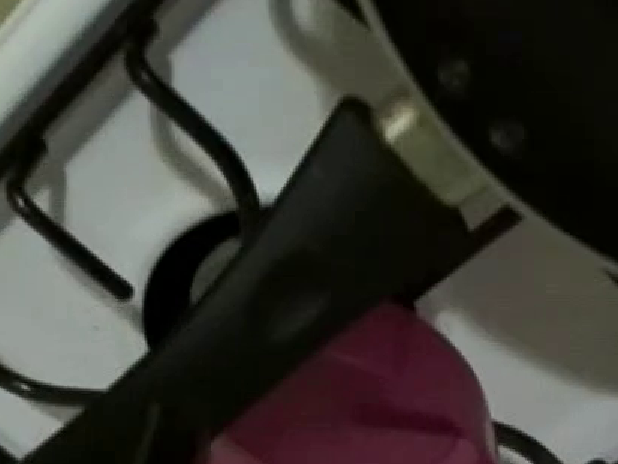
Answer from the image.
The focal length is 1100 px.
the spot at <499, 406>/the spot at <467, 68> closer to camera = the spot at <467, 68>
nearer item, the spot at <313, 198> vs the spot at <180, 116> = the spot at <313, 198>
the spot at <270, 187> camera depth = 352 millimetres
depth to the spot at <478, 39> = 261 millimetres
